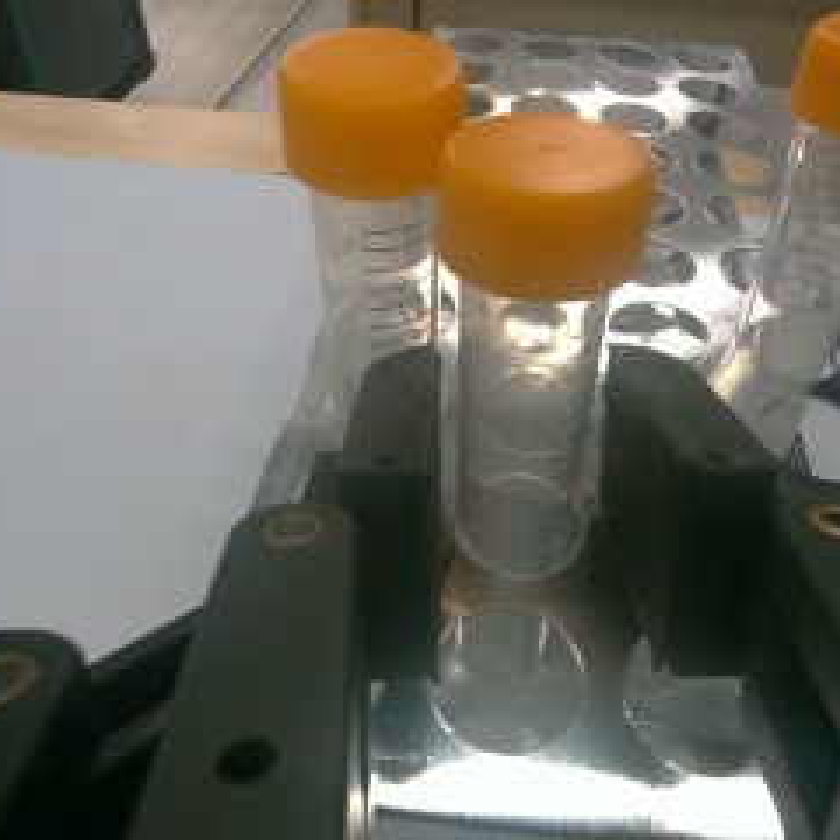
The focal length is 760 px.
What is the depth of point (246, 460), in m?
0.209
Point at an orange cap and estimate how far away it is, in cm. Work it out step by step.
Position in the image: (369, 78)
Edge pixels: (281, 113), (463, 113)
Apparent size = 463 − 281 = 182 px
Physical size ≈ 2.0 cm
Depth = focal length × physical size ÷ apparent size = 760 × 2.0 ÷ 182 = 8.4 cm
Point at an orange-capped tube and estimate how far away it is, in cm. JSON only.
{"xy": [547, 173], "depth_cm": 6.3}
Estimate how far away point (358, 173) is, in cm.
8.3
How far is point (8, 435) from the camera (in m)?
0.211
